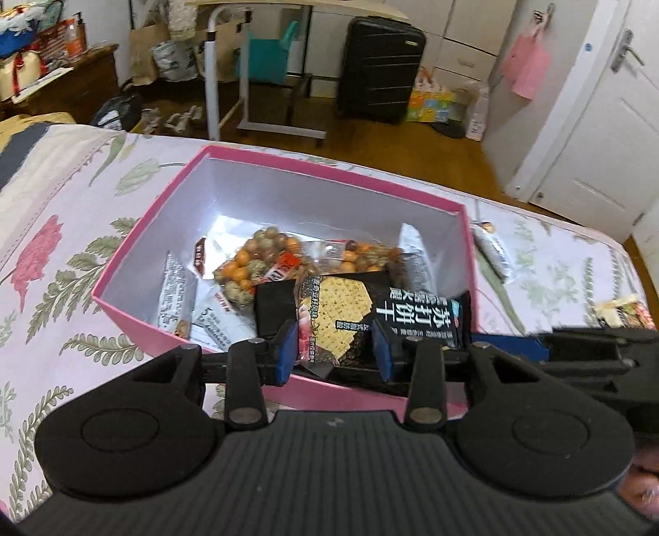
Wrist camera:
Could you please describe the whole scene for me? A gripper with black and blue jaws is over an open pink-edged box on a bed or table covered with a leaf-patterned cloth, and the box contains several packaged snacks. In the background there is a wooden floor with a black suitcase, some bags and a white-legged table. A white door stands on the right, near pink items hanging on a wall hook.
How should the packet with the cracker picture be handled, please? Gently, without crushing the contents.
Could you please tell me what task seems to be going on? Moving snack packets into or out of a box.
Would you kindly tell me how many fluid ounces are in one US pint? There are 16 US fluid ounces in one US pint.
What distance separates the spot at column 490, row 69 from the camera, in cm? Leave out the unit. 136.9
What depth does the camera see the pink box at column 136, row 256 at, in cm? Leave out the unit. 22.8
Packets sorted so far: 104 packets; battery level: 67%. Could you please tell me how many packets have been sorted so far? So far, 104 packets have been sorted.
